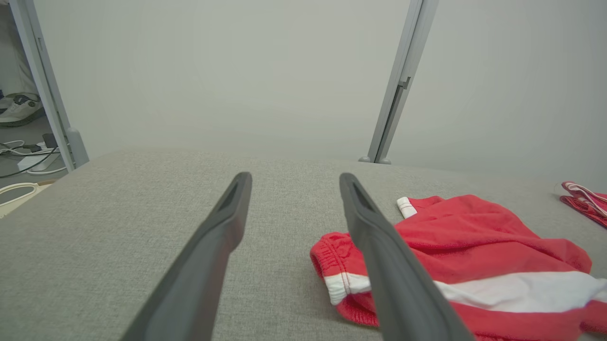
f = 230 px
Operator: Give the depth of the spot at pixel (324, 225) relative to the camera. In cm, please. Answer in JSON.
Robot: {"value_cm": 28.4}
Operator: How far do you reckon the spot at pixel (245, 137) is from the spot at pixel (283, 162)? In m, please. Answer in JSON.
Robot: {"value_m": 0.354}
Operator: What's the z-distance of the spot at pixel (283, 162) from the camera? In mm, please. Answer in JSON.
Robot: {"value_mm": 431}
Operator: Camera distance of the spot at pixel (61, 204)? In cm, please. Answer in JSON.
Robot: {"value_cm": 28.1}
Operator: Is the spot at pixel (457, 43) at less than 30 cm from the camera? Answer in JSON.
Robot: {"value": false}
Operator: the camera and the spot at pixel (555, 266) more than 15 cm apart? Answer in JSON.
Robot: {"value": true}
